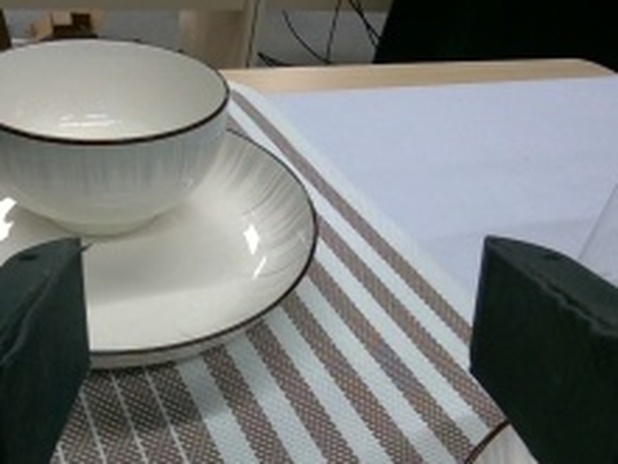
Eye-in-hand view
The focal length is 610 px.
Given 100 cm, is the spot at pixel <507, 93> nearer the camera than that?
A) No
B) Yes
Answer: B)
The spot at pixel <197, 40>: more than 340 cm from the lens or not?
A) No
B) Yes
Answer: A)
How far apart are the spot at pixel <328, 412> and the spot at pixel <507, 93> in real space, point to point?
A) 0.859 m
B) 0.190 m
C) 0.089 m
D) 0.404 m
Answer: D)
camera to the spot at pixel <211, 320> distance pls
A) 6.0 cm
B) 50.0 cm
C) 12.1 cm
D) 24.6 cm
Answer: D)
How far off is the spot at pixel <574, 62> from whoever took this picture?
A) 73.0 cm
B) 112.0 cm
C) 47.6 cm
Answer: A)
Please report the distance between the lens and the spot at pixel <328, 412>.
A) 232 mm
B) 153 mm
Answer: A)
